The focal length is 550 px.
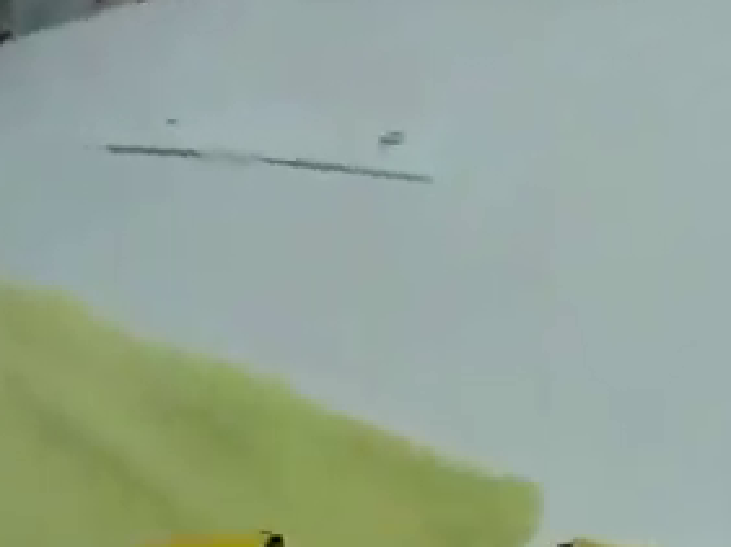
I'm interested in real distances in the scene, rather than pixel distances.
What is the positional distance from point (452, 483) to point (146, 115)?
0.420 meters

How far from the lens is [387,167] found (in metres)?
0.305

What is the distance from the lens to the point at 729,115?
0.970 feet

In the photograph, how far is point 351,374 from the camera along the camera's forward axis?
0.203 m

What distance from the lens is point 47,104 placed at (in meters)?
0.582

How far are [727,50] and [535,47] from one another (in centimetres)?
18.1

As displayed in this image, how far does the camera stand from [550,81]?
360 mm

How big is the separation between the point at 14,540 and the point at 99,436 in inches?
2.26

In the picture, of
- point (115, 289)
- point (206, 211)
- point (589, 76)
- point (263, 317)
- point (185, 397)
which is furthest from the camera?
point (589, 76)

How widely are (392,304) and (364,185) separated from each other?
0.093 meters

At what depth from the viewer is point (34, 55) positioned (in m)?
0.918

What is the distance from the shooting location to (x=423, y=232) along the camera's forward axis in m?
0.257

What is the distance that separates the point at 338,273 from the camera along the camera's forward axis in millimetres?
246

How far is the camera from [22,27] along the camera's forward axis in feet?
4.466

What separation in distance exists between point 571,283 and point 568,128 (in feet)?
0.443

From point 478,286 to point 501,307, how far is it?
0.015 meters

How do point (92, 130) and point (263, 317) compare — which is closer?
point (263, 317)

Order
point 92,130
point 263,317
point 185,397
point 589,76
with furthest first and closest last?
point 92,130 > point 589,76 > point 263,317 > point 185,397

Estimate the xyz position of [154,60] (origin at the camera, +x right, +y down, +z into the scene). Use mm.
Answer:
(-256, -254, 592)

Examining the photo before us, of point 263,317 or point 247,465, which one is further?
point 263,317

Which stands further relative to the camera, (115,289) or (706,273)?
(115,289)

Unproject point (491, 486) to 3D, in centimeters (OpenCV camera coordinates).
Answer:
(3.8, 6.6, 15.8)

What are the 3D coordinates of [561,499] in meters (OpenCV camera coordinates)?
(0.059, 0.069, 0.150)
